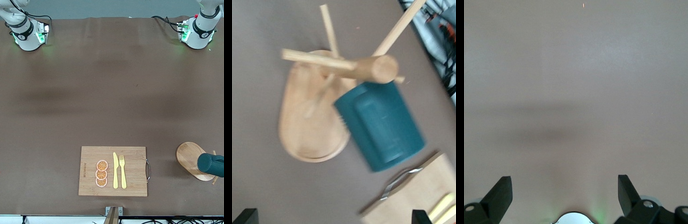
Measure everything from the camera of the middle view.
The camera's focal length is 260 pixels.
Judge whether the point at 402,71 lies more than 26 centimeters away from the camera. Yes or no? yes
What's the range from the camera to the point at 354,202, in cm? 56.8 centimeters
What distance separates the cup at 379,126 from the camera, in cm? 26.5 centimeters
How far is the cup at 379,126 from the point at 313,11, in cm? 30.6 centimeters
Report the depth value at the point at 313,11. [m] 0.481 meters
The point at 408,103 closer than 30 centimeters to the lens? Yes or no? no
